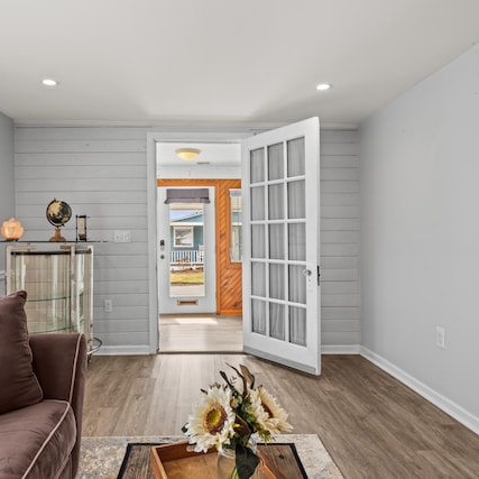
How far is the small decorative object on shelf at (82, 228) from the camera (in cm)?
377.1
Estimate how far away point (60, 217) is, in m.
3.55
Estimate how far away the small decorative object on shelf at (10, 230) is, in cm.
329.7
